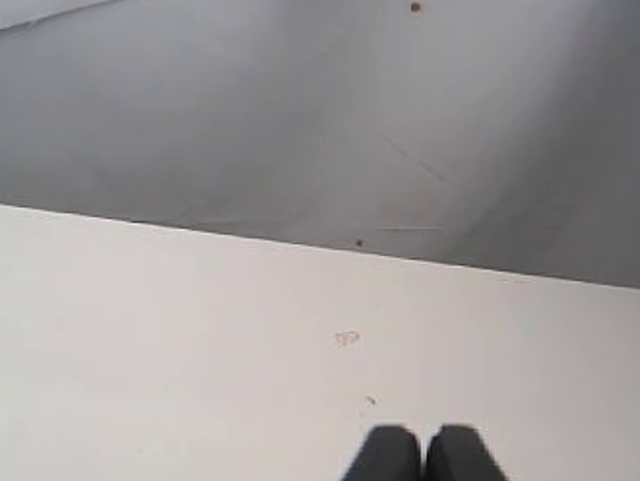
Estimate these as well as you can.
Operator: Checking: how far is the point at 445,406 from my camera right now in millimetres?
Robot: 533mm
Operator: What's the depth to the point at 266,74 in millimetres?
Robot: 945mm
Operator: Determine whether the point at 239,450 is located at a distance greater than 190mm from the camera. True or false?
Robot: true
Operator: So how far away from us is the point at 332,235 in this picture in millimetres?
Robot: 1017mm
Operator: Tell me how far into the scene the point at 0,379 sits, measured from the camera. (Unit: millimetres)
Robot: 506mm
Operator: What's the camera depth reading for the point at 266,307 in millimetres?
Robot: 615mm
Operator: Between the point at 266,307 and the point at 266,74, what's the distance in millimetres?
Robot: 388mm
